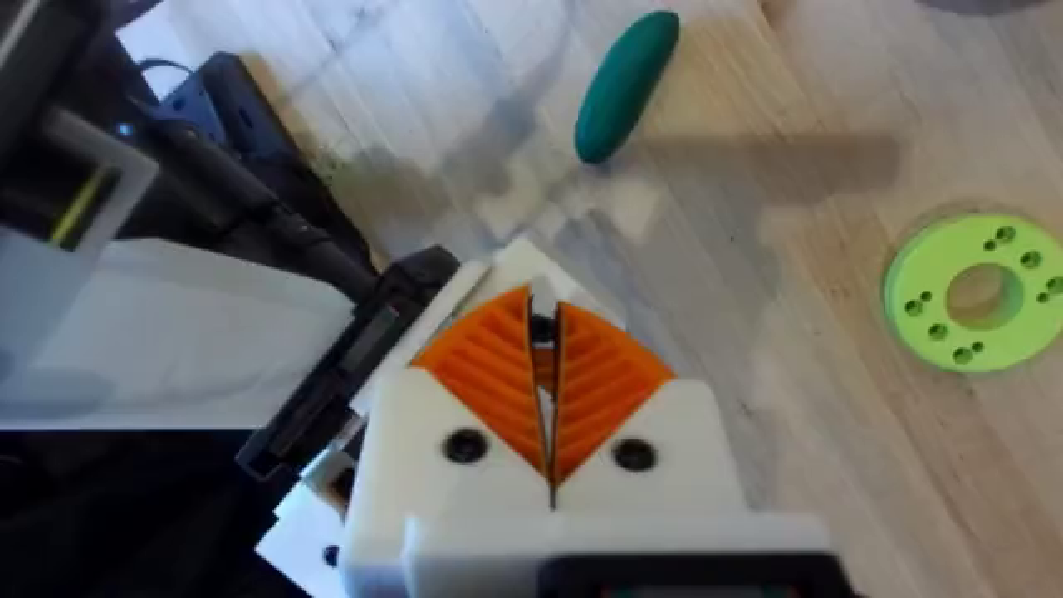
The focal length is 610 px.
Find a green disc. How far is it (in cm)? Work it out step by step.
Location: (980, 339)
Edge pixels: (973, 215), (973, 371)
Span in the image = 371 - 215 = 156 px
Real span: about 8.7 cm
Distance = focal length * real span / span in the image = 610 * 8.7 / 156 = 34.0 cm
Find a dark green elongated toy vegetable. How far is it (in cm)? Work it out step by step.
Location: (640, 52)
Edge pixels: (599, 72), (649, 97)
Span in the image = sqrt((649 - 599)^2 + (97 - 72)^2) = 56 px
Real span: about 3.1 cm
Distance = focal length * real span / span in the image = 610 * 3.1 / 56 = 33.8 cm
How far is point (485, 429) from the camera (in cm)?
14.0
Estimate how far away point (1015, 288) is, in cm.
33.3
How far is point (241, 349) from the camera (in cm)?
18.5
